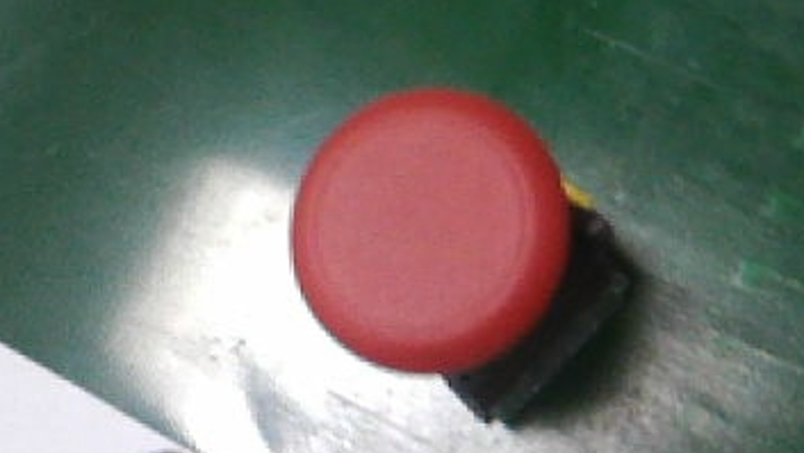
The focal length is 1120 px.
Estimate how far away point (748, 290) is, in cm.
21.2
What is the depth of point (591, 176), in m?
0.222
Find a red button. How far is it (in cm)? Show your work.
Location: (433, 203)
Edges: (430, 89), (430, 369)
Apparent span = 369 − 89 = 280 px
True span ≈ 3.8 cm
Distance = focal length × true span ÷ apparent span = 1120 × 3.8 ÷ 280 = 15.2 cm
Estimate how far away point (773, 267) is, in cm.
21.2
